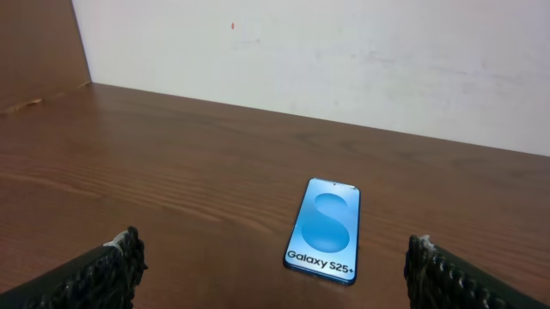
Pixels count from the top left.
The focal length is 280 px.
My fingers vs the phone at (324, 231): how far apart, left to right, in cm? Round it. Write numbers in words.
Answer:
right: five centimetres
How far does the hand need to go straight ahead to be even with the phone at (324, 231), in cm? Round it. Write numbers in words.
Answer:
eighteen centimetres
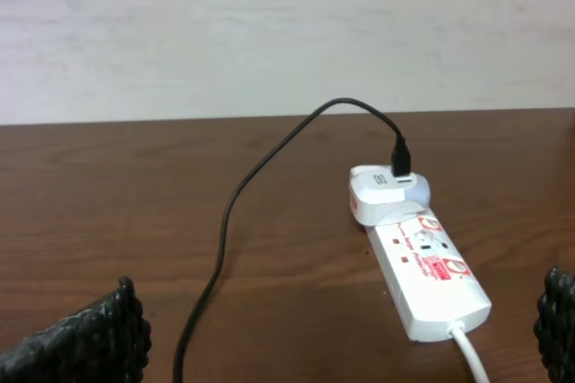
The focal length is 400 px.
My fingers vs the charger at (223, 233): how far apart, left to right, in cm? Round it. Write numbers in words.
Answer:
left: ten centimetres
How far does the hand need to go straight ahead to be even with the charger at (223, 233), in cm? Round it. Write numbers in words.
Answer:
twenty-four centimetres
